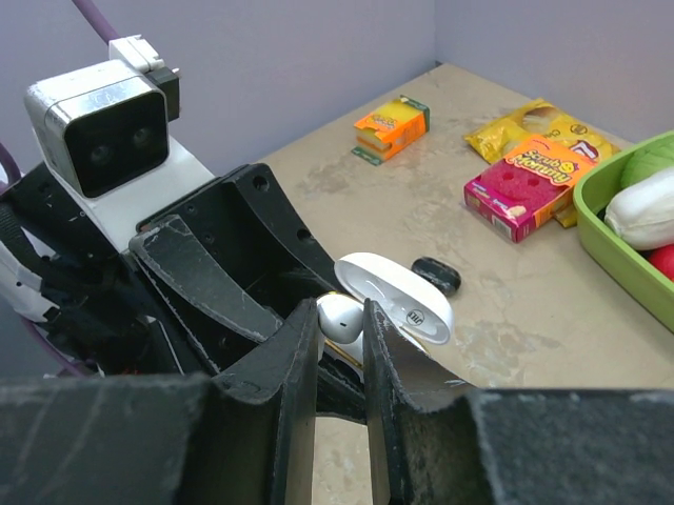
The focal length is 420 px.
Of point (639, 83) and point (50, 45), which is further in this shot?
point (639, 83)

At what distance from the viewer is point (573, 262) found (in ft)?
1.720

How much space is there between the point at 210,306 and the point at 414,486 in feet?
0.419

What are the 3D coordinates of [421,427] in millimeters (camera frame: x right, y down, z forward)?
(8, 18, 44)

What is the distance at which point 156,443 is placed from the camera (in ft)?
0.101

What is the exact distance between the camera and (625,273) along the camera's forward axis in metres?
0.460

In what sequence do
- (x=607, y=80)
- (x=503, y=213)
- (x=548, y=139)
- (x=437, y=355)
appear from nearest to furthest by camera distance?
(x=437, y=355) < (x=503, y=213) < (x=548, y=139) < (x=607, y=80)

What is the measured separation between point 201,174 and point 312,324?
0.386ft

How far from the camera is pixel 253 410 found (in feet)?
0.145

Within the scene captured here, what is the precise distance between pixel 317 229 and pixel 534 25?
501 mm

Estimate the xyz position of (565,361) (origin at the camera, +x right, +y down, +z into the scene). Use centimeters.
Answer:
(24.0, 11.2, 44.8)

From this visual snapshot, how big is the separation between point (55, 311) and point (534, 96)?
2.631ft

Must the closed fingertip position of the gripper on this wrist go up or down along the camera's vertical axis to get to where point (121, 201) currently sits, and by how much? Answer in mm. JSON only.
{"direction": "up", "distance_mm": 42}

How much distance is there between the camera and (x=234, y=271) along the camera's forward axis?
19.7 cm

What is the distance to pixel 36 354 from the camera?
1.879 ft

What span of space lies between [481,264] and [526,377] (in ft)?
0.518

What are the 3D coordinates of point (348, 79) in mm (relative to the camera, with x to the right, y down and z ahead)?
(5, -358, 824)

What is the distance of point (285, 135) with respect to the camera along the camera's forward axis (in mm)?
816

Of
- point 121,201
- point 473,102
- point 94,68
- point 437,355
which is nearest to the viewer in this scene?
point 94,68

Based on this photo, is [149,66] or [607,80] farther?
[607,80]

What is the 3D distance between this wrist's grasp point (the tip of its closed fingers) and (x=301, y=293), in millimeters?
52

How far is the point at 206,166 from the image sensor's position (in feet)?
2.493

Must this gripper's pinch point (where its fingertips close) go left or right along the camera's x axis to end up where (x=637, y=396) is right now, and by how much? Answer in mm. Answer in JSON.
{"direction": "right", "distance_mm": 25}

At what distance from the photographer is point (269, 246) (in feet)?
0.641

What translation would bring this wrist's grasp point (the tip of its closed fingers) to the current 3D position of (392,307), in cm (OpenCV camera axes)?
(2.0, 0.2, 1.6)

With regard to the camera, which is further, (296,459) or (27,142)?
(27,142)

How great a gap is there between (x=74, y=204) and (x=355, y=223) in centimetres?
44.4
